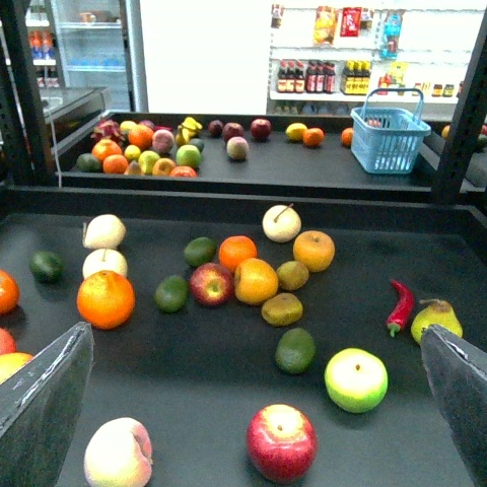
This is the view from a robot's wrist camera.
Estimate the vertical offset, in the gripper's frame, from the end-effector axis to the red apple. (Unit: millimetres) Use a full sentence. To line the gripper up with the red apple in its own frame, it must move 342 millimetres down.
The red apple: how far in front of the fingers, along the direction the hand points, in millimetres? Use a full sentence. The forward offset of the red apple from the gripper's fingertips along the tool axis is 205 millimetres.
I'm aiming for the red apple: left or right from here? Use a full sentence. Compared with the jaws, the red apple is off to the right.
